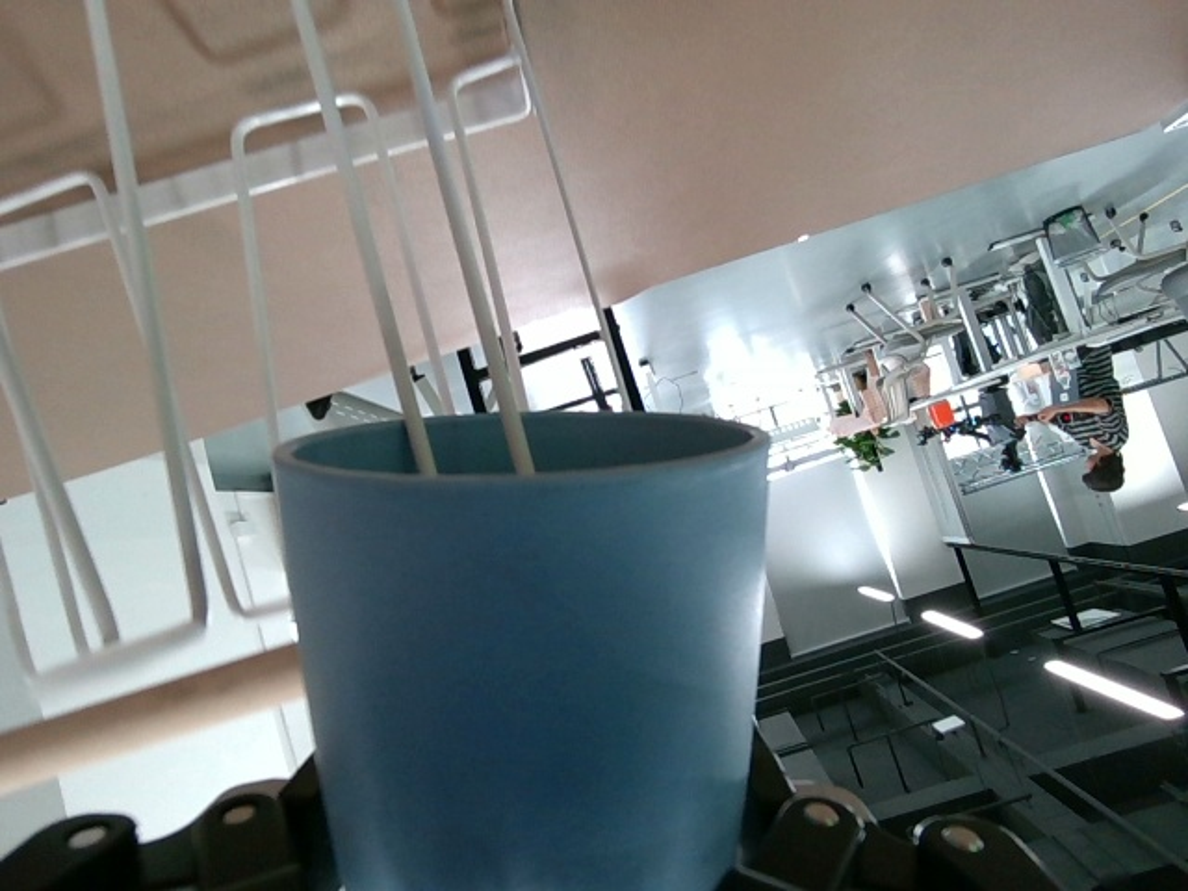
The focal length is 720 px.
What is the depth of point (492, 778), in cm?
8.8
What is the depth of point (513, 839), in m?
0.090
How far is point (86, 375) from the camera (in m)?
0.377
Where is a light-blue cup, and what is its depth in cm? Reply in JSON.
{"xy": [529, 648], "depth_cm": 8.5}
